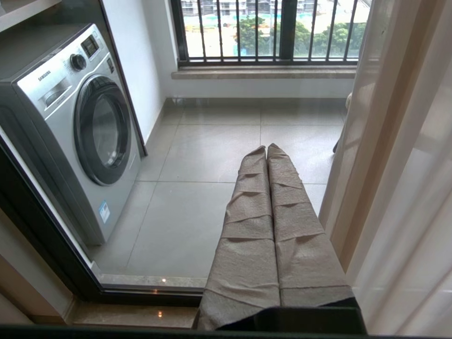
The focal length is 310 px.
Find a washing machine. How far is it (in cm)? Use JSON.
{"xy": [44, 67], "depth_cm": 95.0}
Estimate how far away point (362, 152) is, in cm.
42.6
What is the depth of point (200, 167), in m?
1.69
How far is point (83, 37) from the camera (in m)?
1.14
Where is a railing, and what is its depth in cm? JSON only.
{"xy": [232, 32], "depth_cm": 191.7}
